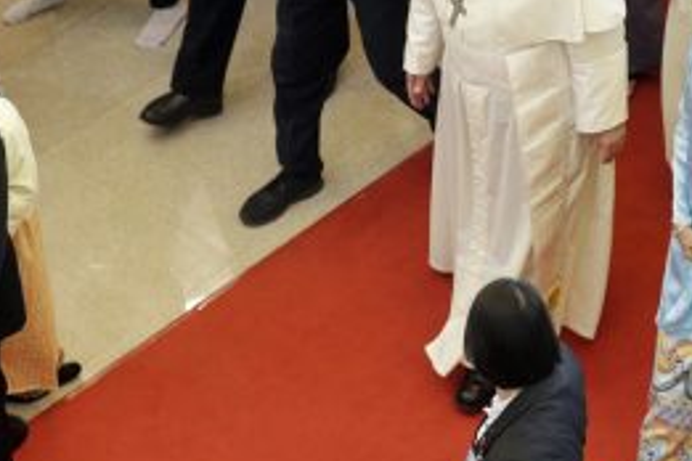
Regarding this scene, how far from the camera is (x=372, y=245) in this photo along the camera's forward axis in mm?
7620

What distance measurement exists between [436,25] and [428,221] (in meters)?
0.98

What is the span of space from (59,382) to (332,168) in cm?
128

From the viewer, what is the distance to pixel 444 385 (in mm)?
7040

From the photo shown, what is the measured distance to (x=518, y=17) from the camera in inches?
259

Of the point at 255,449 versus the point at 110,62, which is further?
the point at 110,62

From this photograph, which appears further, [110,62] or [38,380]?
[110,62]

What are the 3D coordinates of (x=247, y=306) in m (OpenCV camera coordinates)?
(-0.29, 0.22, 7.39)

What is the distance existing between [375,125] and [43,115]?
108 centimetres

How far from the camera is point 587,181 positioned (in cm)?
693

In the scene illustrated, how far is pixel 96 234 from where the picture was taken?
7.68m

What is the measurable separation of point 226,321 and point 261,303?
0.43 ft

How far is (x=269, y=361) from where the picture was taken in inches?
282

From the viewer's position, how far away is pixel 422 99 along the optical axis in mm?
7092

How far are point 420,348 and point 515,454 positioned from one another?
2276 millimetres

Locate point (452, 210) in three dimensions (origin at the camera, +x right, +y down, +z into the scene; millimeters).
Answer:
(305, -57, 7231)

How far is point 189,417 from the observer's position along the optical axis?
6989 mm

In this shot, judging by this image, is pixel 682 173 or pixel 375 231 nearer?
pixel 682 173

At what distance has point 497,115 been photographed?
681 cm

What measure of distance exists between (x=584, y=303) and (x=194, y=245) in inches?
49.2

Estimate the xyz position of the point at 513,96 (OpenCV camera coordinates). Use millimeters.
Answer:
(448, -360, 6730)
